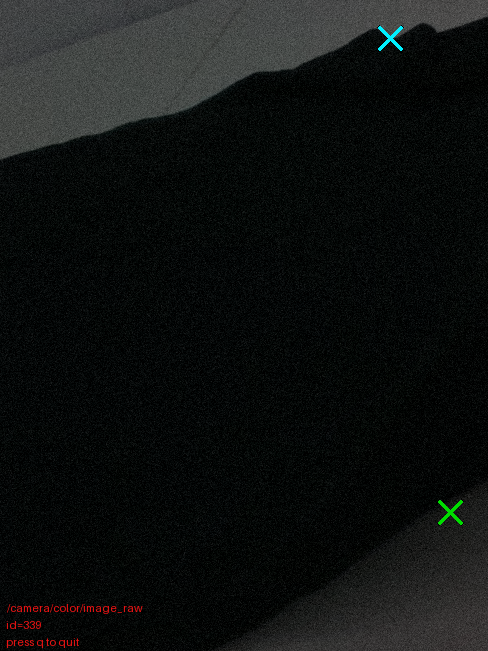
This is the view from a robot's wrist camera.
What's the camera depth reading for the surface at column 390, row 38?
Close to 549 millimetres.
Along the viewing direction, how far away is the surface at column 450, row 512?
Approximately 229 millimetres.
